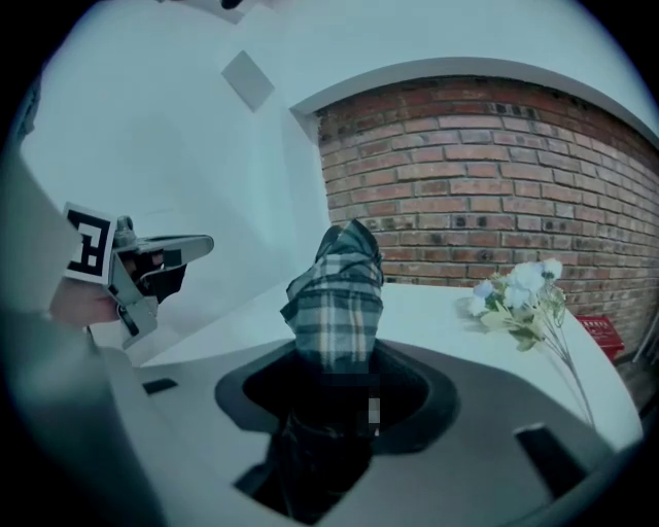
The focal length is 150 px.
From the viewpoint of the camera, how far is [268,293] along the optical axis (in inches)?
18.24

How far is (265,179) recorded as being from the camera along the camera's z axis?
524 millimetres

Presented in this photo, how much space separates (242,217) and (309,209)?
25.4cm

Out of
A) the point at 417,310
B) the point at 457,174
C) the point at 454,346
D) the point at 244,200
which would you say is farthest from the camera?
the point at 244,200

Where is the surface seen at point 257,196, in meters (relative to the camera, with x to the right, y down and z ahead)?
(-0.289, -0.260, 0.547)

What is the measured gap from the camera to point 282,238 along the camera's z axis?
1.804 ft

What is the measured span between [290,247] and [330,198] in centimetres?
28.3

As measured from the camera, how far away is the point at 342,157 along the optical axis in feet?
1.859

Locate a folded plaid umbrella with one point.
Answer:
[336,302]

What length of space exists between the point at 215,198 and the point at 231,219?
0.090 m

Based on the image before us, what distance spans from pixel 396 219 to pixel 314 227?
32.2 centimetres

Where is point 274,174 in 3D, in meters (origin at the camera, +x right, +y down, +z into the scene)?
(-0.208, -0.319, 0.500)

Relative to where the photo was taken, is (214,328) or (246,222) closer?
(214,328)

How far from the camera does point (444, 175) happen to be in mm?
418

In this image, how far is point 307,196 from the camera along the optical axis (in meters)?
0.573

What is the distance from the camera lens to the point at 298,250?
1.806 feet

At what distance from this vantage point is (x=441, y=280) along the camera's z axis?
521 mm

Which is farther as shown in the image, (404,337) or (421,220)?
(421,220)
